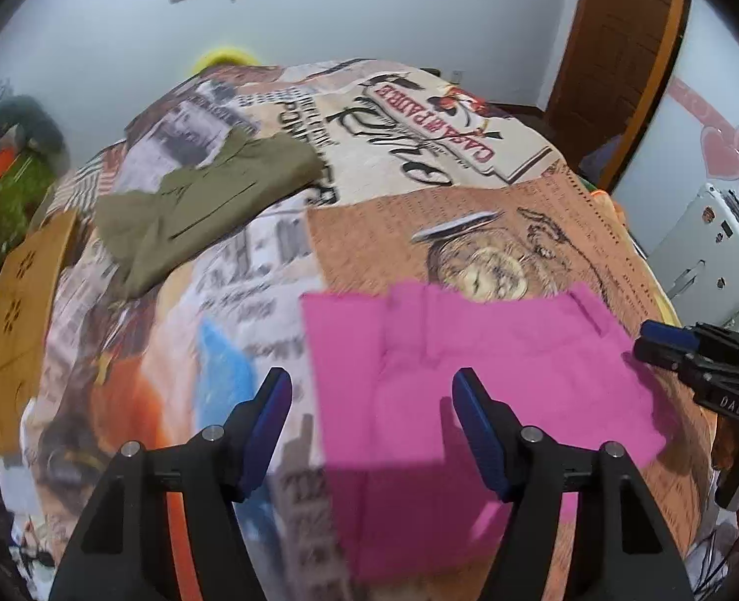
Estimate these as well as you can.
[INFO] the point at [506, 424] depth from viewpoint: 0.08 m.
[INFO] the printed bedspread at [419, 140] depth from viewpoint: 0.39 m.
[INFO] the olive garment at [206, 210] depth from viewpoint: 0.29 m.
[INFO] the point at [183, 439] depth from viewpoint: 0.16 m.
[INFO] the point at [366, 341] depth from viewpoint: 0.19 m.
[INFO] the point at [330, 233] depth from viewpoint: 0.30 m.
